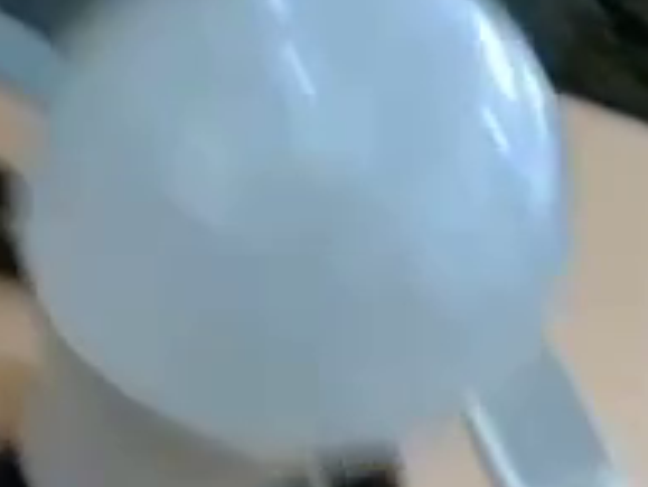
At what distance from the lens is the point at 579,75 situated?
148.33 inches

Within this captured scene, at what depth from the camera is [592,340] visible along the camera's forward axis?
2.528ft

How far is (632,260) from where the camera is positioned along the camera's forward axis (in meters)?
0.911

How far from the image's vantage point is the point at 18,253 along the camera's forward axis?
1.711 feet

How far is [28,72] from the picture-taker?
72.5 cm

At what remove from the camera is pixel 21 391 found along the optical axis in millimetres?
470

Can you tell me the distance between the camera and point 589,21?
12.783 ft
